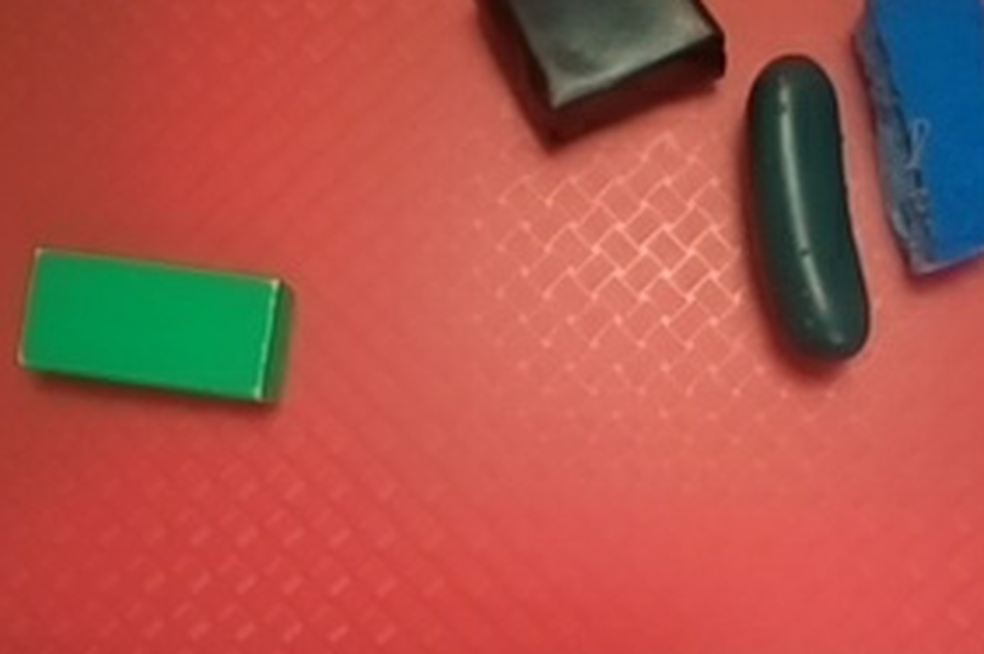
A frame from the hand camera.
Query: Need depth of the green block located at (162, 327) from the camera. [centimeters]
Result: About 26.4 centimeters.
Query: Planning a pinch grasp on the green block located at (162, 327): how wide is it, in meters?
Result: About 0.029 meters.
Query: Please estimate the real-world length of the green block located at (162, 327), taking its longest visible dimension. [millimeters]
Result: About 62 millimeters.
